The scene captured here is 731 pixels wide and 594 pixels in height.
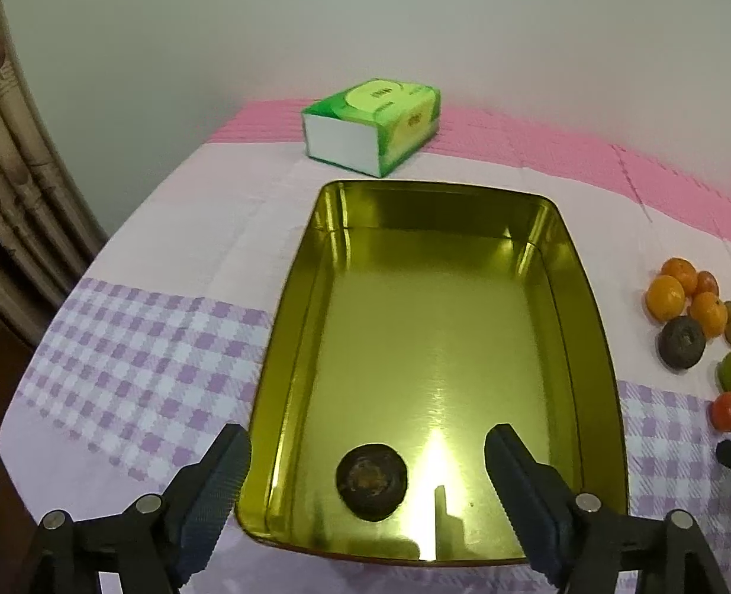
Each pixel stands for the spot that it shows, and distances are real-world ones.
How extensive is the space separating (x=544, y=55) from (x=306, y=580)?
0.58m

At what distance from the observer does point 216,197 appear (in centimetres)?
34.4

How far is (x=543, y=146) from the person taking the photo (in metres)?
0.40

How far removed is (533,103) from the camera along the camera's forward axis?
42.0 cm

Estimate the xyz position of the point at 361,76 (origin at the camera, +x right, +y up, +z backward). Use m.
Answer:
(-0.006, 0.323, -0.463)

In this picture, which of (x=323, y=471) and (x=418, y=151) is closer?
(x=323, y=471)

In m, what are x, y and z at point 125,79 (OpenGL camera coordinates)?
(-0.460, 0.437, -0.501)

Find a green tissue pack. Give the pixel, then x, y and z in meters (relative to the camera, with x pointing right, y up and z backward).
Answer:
(370, 128), at (0.004, 0.154, -0.308)

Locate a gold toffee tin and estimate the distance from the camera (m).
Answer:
(577,307), 0.199 m

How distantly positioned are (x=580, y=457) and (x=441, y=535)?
0.09 meters

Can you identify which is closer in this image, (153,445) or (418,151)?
(153,445)

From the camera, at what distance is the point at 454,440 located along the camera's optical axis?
18.3 cm

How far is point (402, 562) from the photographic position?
108 millimetres

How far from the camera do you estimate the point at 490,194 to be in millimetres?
249

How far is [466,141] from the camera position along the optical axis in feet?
1.31

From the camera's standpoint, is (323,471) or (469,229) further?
(469,229)

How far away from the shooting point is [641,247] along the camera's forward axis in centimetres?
28.2

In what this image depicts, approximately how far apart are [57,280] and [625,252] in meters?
1.21

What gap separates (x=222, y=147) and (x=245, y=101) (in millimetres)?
168
